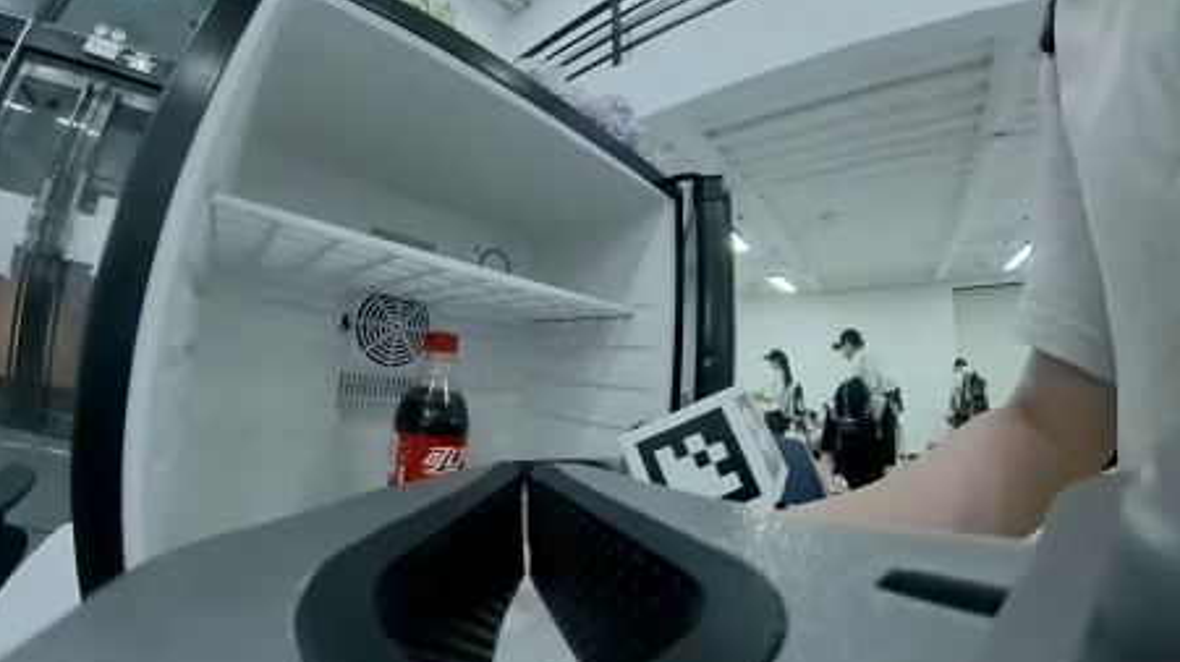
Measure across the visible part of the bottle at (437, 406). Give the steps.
Real size ~ 5.2 cm
Edges: (399, 406), (464, 406)
Size in pixels = 464 - 399 = 65 px
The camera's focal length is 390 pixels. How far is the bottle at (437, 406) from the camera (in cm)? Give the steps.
Depth = focal length * real size / size in pixels = 390 * 5.2 / 65 = 31.2 cm
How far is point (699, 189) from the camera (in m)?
0.38
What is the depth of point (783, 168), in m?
2.74
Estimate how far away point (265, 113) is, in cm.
24.8
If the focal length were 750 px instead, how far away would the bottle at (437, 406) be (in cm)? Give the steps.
Depth = focal length * real size / size in pixels = 750 * 5.2 / 65 = 60.0 cm
